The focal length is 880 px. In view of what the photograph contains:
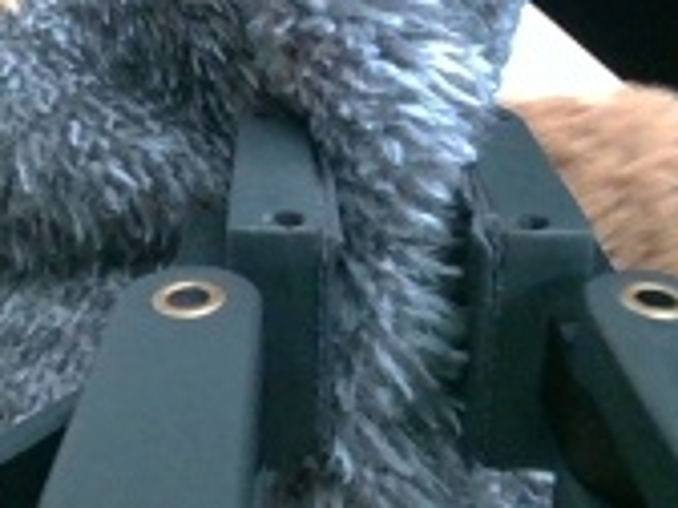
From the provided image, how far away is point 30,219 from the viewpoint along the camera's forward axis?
4.65 inches

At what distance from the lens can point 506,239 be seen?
0.273 feet

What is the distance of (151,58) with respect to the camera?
0.410 ft

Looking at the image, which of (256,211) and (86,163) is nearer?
(256,211)

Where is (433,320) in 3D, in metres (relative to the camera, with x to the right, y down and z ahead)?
(0.010, 0.007, 0.092)

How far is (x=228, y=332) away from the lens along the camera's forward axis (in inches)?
2.86

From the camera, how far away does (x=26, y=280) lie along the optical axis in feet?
0.40

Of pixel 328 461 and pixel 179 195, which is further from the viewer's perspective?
pixel 179 195

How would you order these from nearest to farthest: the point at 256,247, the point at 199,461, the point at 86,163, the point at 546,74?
1. the point at 199,461
2. the point at 256,247
3. the point at 86,163
4. the point at 546,74

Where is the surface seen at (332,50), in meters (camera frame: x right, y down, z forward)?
(-0.001, -0.023, 0.097)

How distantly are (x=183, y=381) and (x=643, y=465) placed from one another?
0.113 ft

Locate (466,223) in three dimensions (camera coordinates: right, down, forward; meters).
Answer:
(0.013, -0.003, 0.093)

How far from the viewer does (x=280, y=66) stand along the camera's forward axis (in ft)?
0.33

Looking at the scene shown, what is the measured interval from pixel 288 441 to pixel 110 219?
1.79 inches

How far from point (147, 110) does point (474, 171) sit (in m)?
0.05

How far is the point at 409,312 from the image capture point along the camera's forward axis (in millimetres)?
92

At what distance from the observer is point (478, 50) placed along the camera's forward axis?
0.10 m

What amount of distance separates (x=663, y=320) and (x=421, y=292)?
26mm

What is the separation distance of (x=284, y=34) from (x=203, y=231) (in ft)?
0.08

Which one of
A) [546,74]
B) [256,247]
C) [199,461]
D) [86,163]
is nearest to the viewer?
[199,461]

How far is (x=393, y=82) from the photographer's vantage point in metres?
0.10

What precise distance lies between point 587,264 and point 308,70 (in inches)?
1.47

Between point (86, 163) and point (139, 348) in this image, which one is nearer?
point (139, 348)
